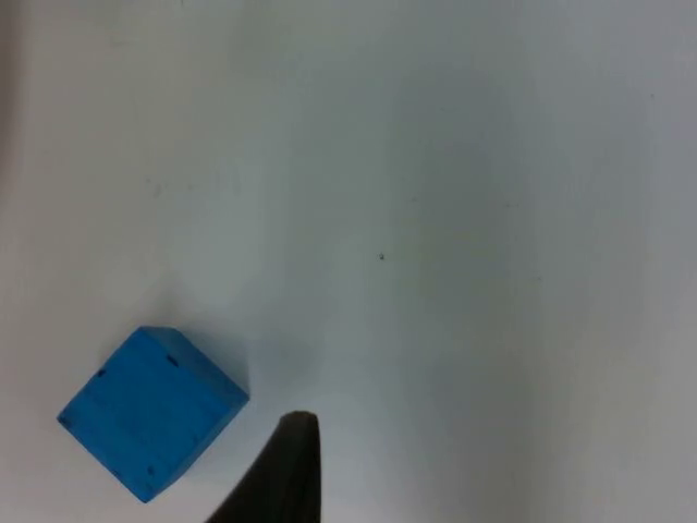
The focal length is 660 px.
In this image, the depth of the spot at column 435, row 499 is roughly 0.299 metres.
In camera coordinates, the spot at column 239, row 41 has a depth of 0.328 metres.
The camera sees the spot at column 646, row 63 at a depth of 0.318 metres.
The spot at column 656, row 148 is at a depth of 0.313 metres.
